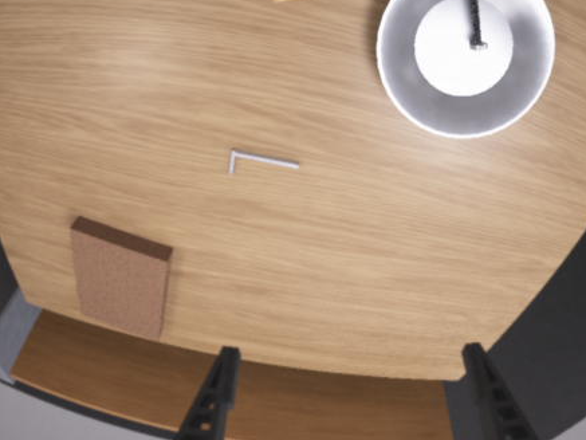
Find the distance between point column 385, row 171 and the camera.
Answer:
42.2 centimeters.
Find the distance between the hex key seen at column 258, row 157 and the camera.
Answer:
41.5 centimeters.
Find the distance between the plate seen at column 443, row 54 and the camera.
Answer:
32.9 centimeters.
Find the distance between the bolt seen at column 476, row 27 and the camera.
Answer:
29.5 centimeters.
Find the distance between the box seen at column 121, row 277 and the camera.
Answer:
52.5 centimeters.
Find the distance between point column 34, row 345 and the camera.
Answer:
67.4 centimeters.
